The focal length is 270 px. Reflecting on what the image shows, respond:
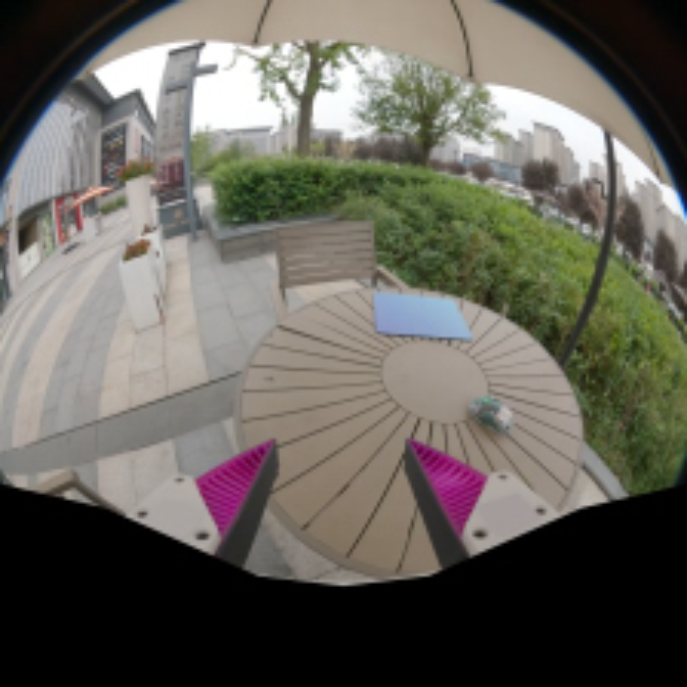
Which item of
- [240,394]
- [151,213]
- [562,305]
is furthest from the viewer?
[151,213]

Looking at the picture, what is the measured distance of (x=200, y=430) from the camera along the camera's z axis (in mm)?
1253

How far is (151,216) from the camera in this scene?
333.9cm

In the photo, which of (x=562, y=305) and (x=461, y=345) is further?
(x=562, y=305)

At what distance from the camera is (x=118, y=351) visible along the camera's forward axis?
164.0 cm

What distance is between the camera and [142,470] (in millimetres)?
986

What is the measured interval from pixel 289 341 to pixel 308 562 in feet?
3.289

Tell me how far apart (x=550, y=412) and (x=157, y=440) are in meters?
1.714

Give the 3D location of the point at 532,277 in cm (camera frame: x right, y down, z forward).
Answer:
(134.9, -46.5, 153.1)

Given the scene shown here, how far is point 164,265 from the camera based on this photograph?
2.637 m

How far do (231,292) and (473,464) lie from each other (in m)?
2.487

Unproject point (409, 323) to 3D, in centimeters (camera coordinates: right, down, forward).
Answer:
(17.7, -5.1, 70.8)

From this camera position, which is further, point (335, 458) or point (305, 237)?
point (305, 237)

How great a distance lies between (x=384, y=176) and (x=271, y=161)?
5.466 feet

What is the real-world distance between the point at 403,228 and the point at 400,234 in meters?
0.081

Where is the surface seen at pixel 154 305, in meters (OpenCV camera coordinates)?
(-1.621, -0.320, 1.867)

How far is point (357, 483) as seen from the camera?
1.219 feet

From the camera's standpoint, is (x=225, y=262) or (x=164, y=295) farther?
(x=225, y=262)

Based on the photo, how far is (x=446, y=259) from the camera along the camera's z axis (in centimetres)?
220.7

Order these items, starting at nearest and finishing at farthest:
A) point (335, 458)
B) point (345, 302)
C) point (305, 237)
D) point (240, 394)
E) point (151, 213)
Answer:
point (335, 458) < point (240, 394) < point (345, 302) < point (305, 237) < point (151, 213)

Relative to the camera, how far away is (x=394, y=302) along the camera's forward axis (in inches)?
31.24

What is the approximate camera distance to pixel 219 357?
169.4 centimetres

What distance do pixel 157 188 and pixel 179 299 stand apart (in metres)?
3.030
